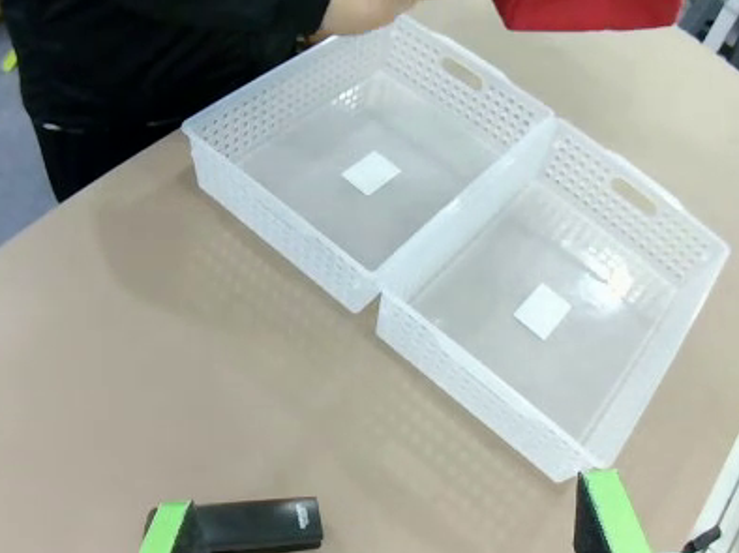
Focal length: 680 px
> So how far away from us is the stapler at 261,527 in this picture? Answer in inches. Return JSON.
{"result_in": 16.1}
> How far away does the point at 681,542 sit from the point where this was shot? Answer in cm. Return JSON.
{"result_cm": 49.7}
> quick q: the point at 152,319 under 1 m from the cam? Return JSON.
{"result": true}
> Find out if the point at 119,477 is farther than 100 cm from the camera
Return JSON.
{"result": false}
